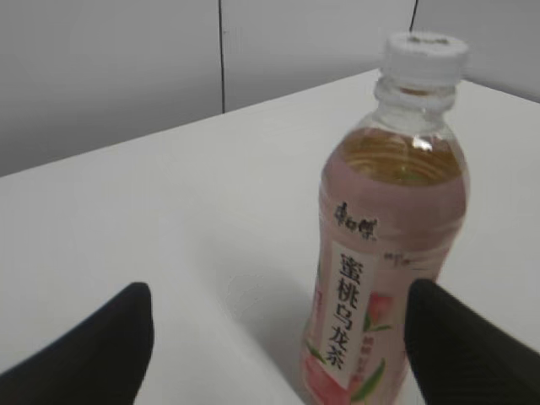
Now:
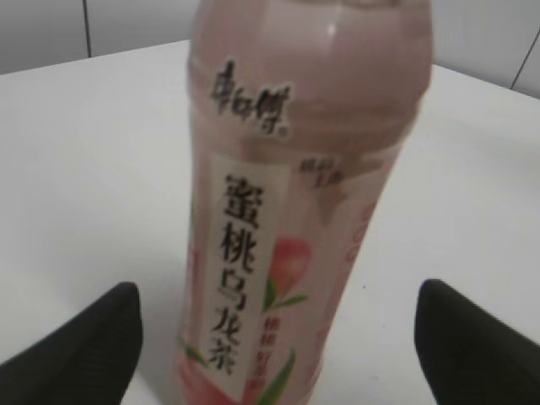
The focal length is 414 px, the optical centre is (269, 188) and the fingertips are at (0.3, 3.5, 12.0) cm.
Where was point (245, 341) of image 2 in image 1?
[350, 349]
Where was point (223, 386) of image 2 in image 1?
[335, 377]
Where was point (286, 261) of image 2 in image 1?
[377, 305]
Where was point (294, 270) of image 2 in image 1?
[382, 310]
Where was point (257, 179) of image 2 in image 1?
[359, 259]
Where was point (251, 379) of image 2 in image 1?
[354, 374]
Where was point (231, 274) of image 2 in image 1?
[343, 307]
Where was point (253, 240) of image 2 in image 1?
[357, 290]
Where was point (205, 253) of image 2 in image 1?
[326, 293]
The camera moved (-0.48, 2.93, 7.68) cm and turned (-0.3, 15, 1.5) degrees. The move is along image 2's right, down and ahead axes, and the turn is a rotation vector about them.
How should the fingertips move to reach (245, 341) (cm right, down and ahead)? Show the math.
Match in image 1: (350, 349)
Lens distortion: small
Without the rotation = (350, 349) rotated by (0.3, -15, -1.5) degrees = (245, 343)
Shift in y = 343 - 341 = 2 px, too small to triangulate
Estimated depth ≈ 12.2 cm
Right of the camera = (x - centre x) * depth / focal length = (245 - 269) * 12.2 / 414 = -0.7 cm
Down from the camera = (y - centre y) * depth / focal length = (341 - 188) * 12.2 / 414 = 4.5 cm
Offset = (right, down, depth) - fingertips = (-0.7, 4.5, 12.2) - (0.3, 3.5, 12.0) = (-1.0, 1.0, 0.2) cm
Between the fingers? yes
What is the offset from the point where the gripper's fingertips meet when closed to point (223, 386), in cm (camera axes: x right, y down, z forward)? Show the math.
Match in image 1: (335, 377)
Lens distortion: small
Without the rotation = (335, 377) rotated by (0.3, -15, -1.5) degrees = (231, 372)
Shift in y = 372 - 386 = -14 px
Pixels from centre = 372 - 188 = 184 px
Depth = (focal length * move down - pixels from centre * move ahead) / shift = (414 * 2.93 - 184 * 7.68) / (-14) = (1213.02 - 1413.12) / (-14) = -200.1 / (-14) = 14.3 cm
Right of the camera = (x - centre x) * depth / focal length = (223 - 269) * 14.3 / 414 = -1.6 cm
Down from the camera = (y - centre y) * depth / focal length = (386 - 188) * 14.3 / 414 = 6.8 cm
Offset = (right, down, depth) - fingertips = (-1.6, 6.8, 14.3) - (0.3, 3.5, 12.0) = (-1.9, 3.3, 2.3) cm
Between the fingers? no
